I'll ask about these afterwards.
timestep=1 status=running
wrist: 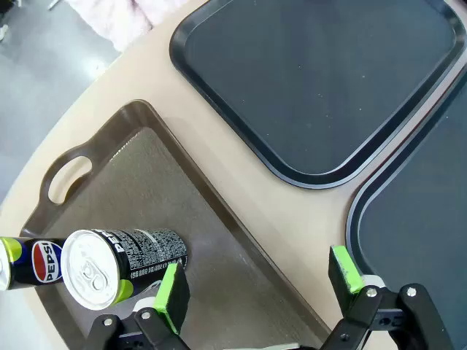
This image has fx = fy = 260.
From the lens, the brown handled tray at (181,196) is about 26 cm away.
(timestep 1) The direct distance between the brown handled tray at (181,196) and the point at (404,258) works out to 23 cm.
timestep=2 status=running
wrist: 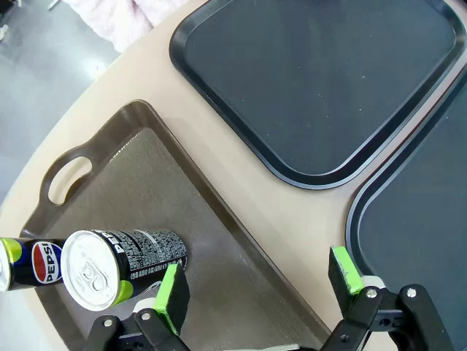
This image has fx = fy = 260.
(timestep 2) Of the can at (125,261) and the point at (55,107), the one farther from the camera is the point at (55,107).
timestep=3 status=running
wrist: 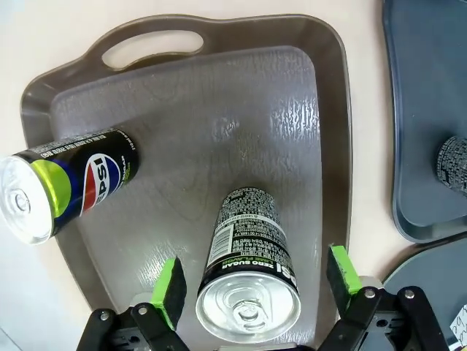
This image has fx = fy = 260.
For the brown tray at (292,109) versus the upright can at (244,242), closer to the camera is the upright can.
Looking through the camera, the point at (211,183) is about 23 cm away.
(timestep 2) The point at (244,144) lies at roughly 26 cm from the camera.
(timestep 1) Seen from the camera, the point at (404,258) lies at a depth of 21 cm.
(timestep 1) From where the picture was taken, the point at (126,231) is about 18 cm away.
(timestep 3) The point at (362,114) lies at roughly 20 cm from the camera.
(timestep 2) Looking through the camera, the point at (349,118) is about 24 cm away.
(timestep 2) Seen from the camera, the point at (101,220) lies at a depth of 28 cm.
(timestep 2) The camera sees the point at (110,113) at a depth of 30 cm.
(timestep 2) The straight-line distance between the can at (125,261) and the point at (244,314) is 14 cm.
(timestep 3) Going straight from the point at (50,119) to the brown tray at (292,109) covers 23 cm.
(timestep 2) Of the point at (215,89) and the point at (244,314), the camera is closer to the point at (244,314).
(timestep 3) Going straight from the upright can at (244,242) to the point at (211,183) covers 10 cm.
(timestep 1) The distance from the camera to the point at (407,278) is 21 cm.
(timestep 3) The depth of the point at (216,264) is 13 cm.
